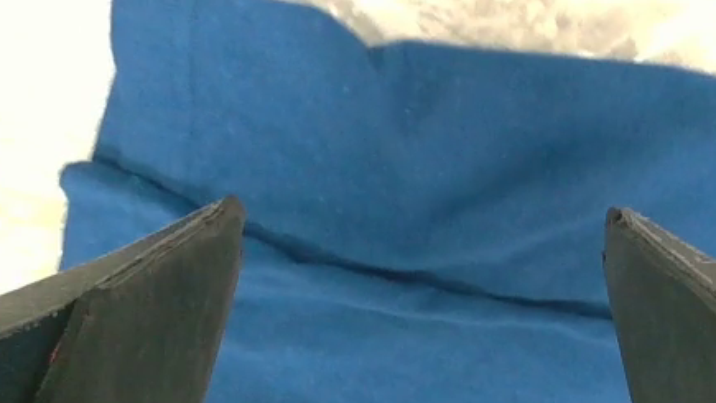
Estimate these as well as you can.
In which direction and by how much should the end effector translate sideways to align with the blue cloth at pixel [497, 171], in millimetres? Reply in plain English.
Compared with the fingertips, the blue cloth at pixel [497, 171] sits off to the side by 25 millimetres right.
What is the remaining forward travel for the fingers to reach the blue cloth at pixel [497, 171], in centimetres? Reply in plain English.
The fingertips would draw level with the blue cloth at pixel [497, 171] after a forward move of 6.9 centimetres.
